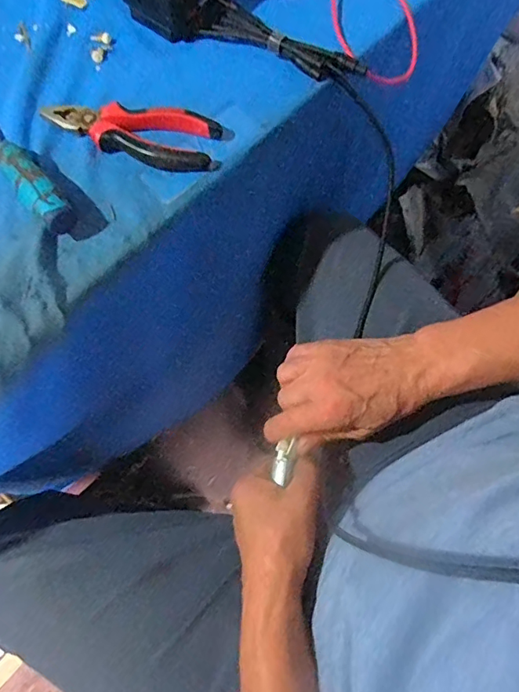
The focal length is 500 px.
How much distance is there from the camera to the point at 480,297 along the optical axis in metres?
1.001

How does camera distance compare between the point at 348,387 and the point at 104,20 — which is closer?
the point at 348,387

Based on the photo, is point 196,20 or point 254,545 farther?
point 196,20

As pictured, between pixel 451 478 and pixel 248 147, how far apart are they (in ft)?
1.040

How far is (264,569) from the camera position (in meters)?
0.352

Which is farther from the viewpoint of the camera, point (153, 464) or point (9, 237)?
point (153, 464)

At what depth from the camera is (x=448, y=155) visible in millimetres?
897

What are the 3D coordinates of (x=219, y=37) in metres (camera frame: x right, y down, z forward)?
(-0.038, -0.294, 0.473)

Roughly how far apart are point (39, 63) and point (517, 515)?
548 millimetres

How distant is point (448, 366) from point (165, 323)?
0.363 meters

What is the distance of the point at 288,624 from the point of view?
33.0 centimetres

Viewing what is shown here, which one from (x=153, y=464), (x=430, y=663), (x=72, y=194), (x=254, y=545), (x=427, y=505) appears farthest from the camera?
(x=153, y=464)

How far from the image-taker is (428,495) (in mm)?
321

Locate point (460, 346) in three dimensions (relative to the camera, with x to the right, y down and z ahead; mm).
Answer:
(152, 0, 375)

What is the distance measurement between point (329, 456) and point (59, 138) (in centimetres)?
36.7

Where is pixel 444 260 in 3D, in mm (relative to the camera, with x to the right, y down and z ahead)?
(371, -172, 995)

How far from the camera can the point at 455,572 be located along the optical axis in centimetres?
27.0

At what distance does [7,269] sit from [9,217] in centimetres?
4.7

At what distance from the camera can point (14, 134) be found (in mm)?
438

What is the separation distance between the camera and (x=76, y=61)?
474 millimetres

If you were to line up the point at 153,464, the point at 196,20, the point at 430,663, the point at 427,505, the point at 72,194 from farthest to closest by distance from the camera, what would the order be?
the point at 153,464, the point at 196,20, the point at 72,194, the point at 427,505, the point at 430,663

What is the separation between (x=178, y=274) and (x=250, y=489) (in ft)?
0.996

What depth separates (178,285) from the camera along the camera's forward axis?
2.004ft
